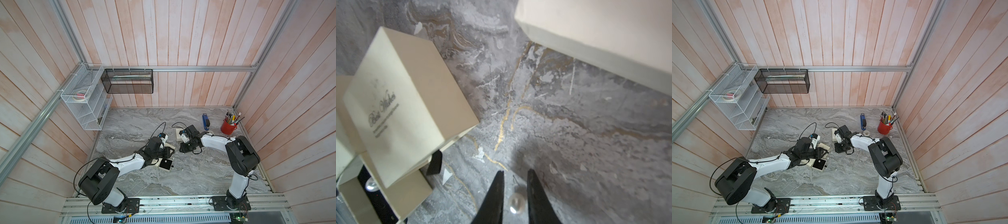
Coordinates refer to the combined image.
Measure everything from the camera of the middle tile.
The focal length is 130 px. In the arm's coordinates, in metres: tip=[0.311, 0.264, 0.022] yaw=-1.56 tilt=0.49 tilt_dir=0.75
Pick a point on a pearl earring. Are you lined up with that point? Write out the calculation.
Pearl earring: at (371, 185)
Spot straight below the gripper: (522, 170)
Gap right in the picture ≈ -0.140 m
Gap up in the picture ≈ -0.028 m
Picture right, in the arm's axes = (cos(yaw), sin(yaw)) = (cos(-1.56), sin(-1.56)) = (0.011, -1.000)
Picture up, in the arm's axes = (-sin(yaw), cos(yaw)) = (1.000, 0.011)
Move = gap right × picture right + gap up × picture up = -0.140 × (0.011, -1.000) + (-0.028) × (1.000, 0.011) = (-0.030, 0.140) m
Target = tip + move = (0.311, 0.264) + (-0.030, 0.140) = (0.281, 0.404) m
Distance to move = √((-0.030)² + 0.140²) = 0.143 m
Lined up (within 0.02 m)? 0.143 ≥ 0.02, so no
